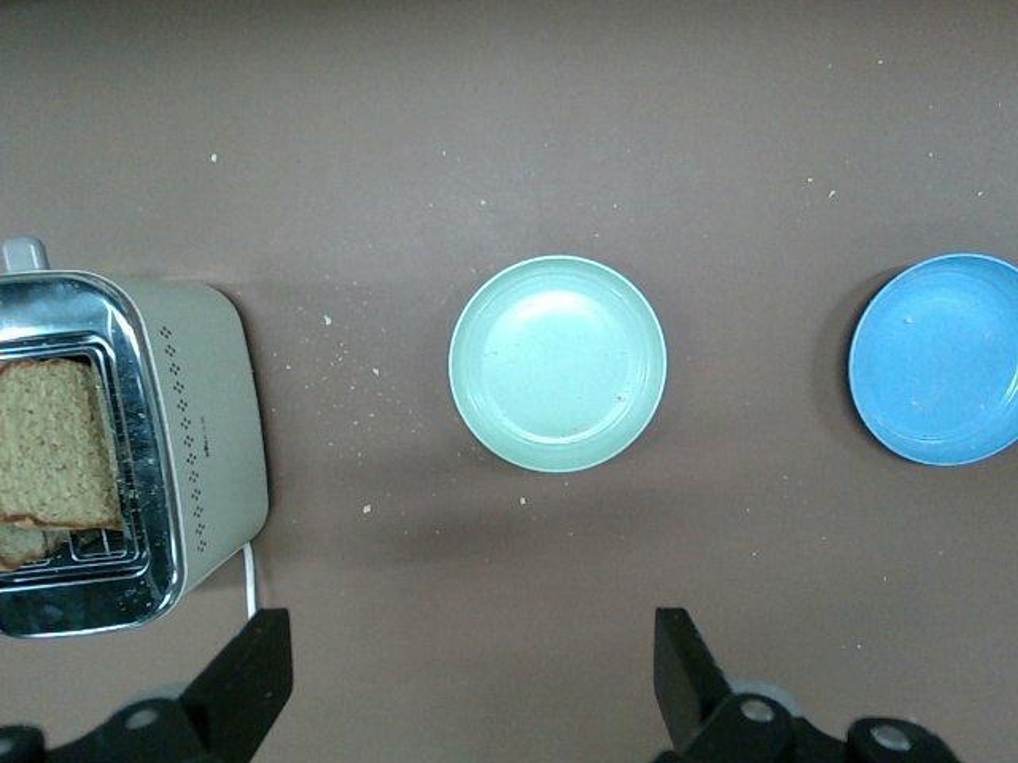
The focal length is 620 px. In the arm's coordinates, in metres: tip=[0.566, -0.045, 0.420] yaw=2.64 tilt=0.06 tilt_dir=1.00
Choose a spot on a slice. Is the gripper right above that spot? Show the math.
Slice: at (58, 484)
Spot straight below the gripper: (505, 390)
Gap right in the image: about -0.280 m
Gap up in the image: about -0.024 m
Image right, in the arm's axes = (cos(yaw), sin(yaw)) = (cos(2.64), sin(2.64)) = (-0.877, 0.481)
Image up, in the arm's axes = (-sin(yaw), cos(yaw)) = (-0.481, -0.877)
Move = gap right * image right + gap up * image up = -0.280 * (-0.877, 0.481) + (-0.024) * (-0.481, -0.877) = (0.257, -0.114) m
New position = tip + move = (0.566, -0.045) + (0.257, -0.114) = (0.823, -0.159) m
Distance to move = sqrt(0.257^2 + (-0.114)^2) = 0.281 m
Lined up (within 0.02 m)? 0.281 >= 0.02, so no
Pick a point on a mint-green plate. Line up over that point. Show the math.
Mint-green plate: at (557, 353)
Spot straight below the gripper: (505, 390)
Gap right in the image: about 0.050 m
Gap up in the image: about 0.033 m
Image right, in the arm's axes = (cos(yaw), sin(yaw)) = (cos(2.64), sin(2.64)) = (-0.877, 0.481)
Image up, in the arm's axes = (-sin(yaw), cos(yaw)) = (-0.481, -0.877)
Move = gap right * image right + gap up * image up = 0.050 * (-0.877, 0.481) + 0.033 * (-0.481, -0.877) = (-0.060, -0.005) m
New position = tip + move = (0.566, -0.045) + (-0.060, -0.005) = (0.506, -0.050) m
Distance to move = sqrt((-0.060)^2 + (-0.005)^2) = 0.060 m
Lined up to begin with (within 0.02 m)? 0.060 >= 0.02, so no
